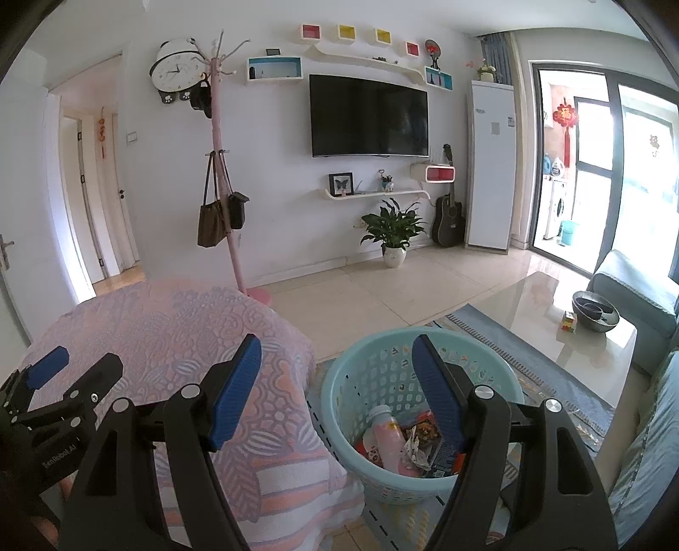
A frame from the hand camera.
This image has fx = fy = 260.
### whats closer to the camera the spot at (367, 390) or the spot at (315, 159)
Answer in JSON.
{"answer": "spot at (367, 390)"}

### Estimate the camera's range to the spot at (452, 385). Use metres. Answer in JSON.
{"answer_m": 0.08}

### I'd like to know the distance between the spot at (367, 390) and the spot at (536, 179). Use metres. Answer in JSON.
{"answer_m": 2.90}

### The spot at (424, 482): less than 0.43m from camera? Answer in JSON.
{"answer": true}

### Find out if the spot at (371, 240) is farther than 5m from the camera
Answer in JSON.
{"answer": false}

